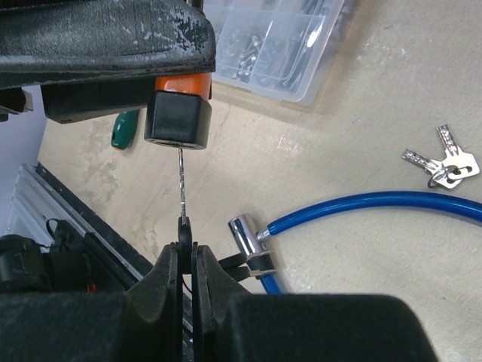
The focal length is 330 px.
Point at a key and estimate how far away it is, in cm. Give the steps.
Pixel: (461, 160)
Edges: (444, 125), (465, 177)
Apparent size = sqrt((465 - 444)^2 + (177 - 125)^2) = 56 px
True size ≈ 4.0 cm
Depth = focal length * true size / apparent size = 330 * 4.0 / 56 = 23.6 cm
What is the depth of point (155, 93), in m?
0.108
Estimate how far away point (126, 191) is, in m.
0.455
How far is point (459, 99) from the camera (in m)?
0.229
